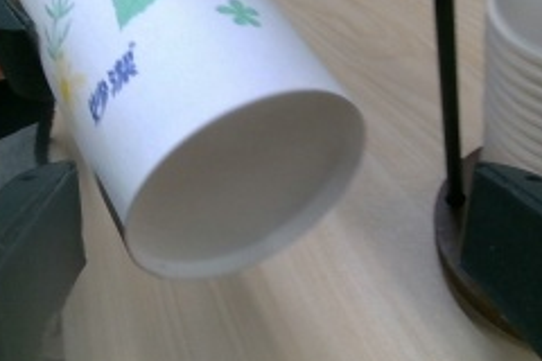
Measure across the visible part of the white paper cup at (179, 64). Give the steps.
True span ~ 5.0 cm
Edge pixels: (66, 120), (281, 14)
Span in pixels = sqrt((281 - 66)**2 + (120 - 14)**2) = 240 px
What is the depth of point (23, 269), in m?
0.071
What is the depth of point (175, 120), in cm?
8.3
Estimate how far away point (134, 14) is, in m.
0.094
